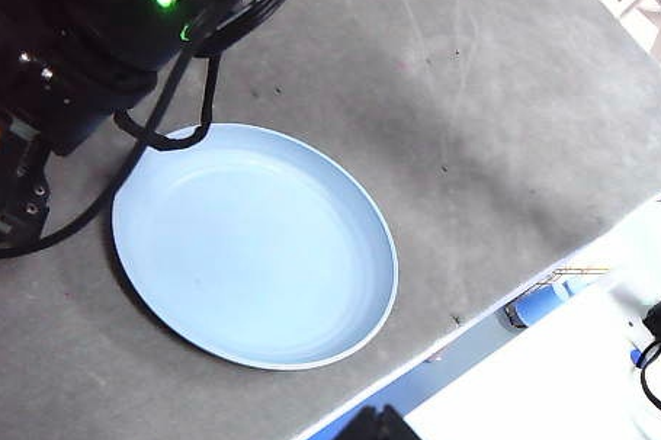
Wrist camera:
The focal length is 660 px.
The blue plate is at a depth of 46.1 cm.
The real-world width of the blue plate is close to 19.2 cm.
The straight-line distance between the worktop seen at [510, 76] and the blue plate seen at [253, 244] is 40.7 cm.
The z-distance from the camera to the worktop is 72.5 cm.
